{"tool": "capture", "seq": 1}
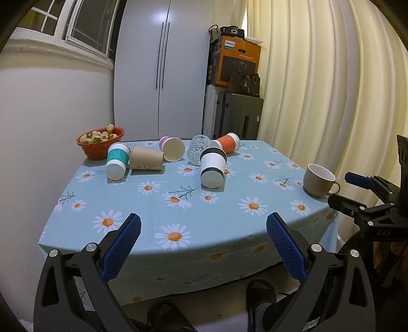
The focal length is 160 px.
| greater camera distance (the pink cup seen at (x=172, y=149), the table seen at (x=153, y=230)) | the pink cup |
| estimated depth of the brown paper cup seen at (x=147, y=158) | 39.2 cm |
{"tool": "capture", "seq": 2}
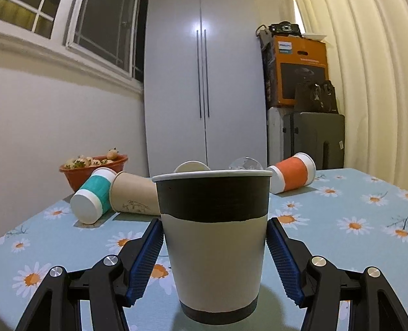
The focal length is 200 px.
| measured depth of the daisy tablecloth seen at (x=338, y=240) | 18.6 cm |
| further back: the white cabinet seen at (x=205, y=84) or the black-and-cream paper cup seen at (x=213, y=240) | the white cabinet |
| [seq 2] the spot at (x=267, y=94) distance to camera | 153.1 cm |
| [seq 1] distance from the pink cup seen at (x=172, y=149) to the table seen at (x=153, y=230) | 27.3 cm |
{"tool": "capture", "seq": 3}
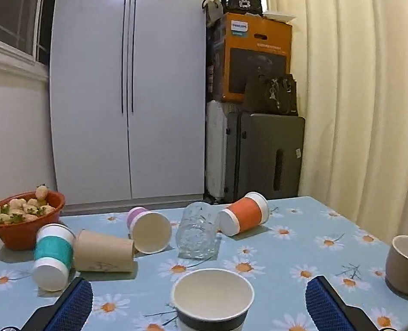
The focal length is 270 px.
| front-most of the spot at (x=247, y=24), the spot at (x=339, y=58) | the spot at (x=339, y=58) |
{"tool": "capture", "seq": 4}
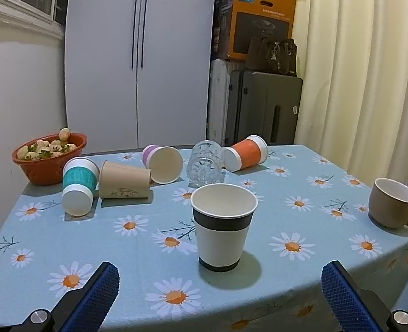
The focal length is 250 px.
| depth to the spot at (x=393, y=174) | 83.3 cm |
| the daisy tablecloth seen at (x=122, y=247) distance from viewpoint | 32.2 cm |
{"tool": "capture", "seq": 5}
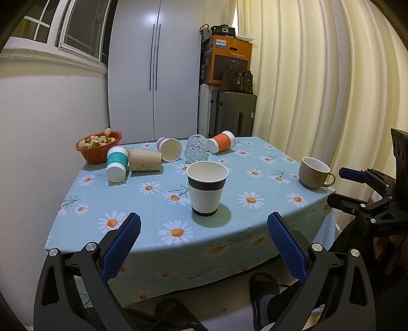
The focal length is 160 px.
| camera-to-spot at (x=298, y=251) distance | 6.4 cm |
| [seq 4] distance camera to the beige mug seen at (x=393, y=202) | 34.4 cm |
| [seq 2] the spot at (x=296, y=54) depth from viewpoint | 116.6 cm |
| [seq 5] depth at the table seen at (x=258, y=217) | 30.3 cm |
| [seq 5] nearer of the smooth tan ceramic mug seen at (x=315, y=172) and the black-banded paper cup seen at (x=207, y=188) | the black-banded paper cup |
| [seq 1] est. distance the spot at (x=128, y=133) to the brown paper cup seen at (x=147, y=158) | 142.2 cm |
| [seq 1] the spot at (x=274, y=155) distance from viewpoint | 62.1 cm |
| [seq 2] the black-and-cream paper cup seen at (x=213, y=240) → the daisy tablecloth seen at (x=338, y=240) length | 18.9 cm |
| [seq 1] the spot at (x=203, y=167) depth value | 37.3 cm |
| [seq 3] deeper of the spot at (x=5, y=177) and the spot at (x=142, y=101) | the spot at (x=142, y=101) |
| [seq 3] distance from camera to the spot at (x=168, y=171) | 175.4 cm |
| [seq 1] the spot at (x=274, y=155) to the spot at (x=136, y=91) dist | 146.5 cm |
